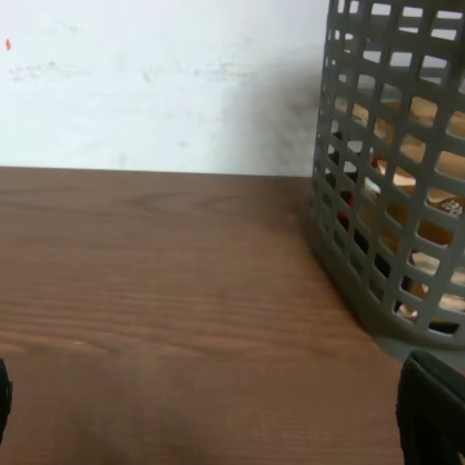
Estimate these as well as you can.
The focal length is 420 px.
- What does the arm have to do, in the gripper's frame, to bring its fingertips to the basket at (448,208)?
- right 167 millimetres; down 27 millimetres; forward 166 millimetres
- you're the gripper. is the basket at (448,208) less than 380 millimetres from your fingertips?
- yes
